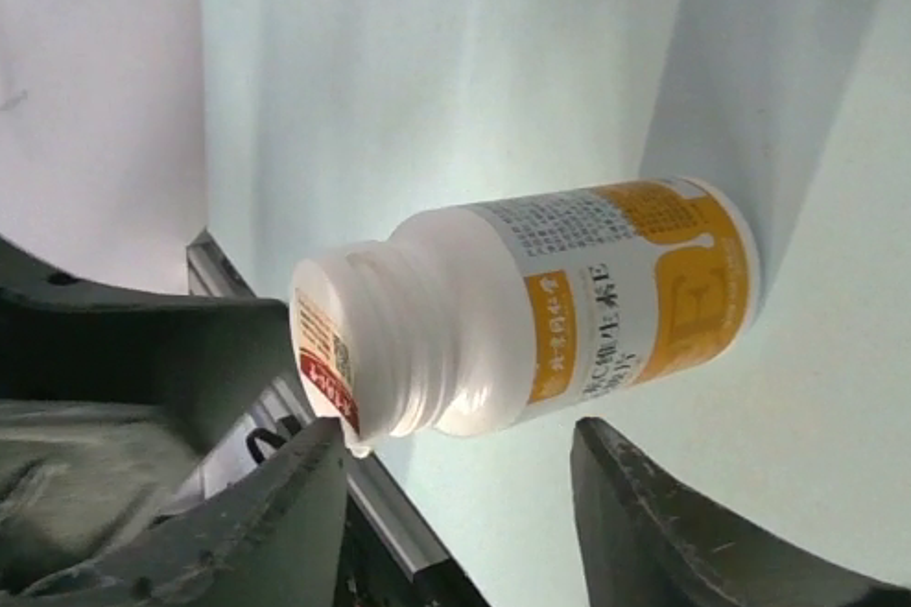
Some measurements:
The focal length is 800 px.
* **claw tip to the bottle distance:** 3 centimetres.
